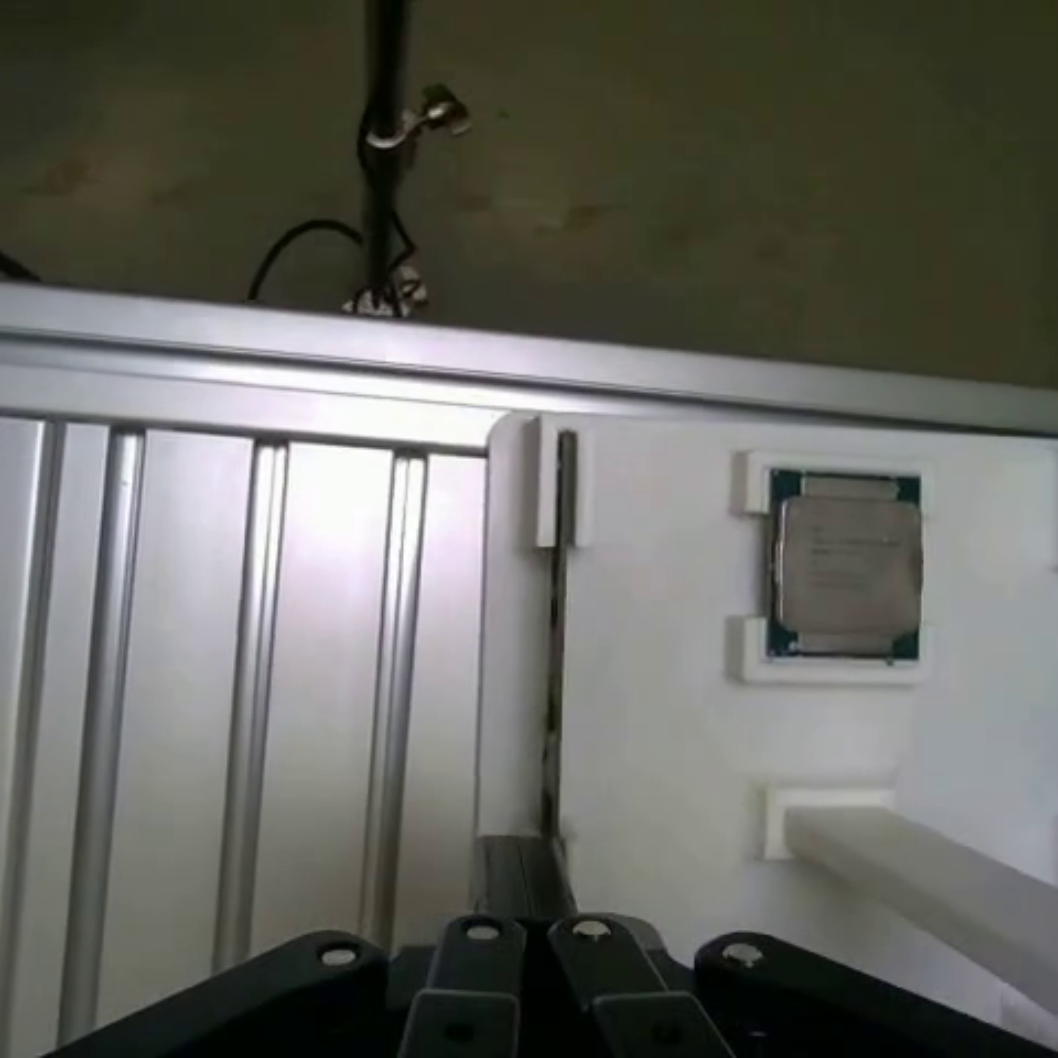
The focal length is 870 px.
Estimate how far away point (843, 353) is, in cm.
119.4
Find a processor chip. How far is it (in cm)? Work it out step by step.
Location: (845, 538)
Edges: (843, 656), (848, 478)
Size in pixels = sqrt((848 - 843)^2 + (656 - 478)^2) = 178 px
Physical size: about 5.0 cm
Depth = focal length * physical size / size in pixels = 870 * 5.0 / 178 = 24.4 cm
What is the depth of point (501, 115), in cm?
116.3
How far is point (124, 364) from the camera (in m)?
0.243
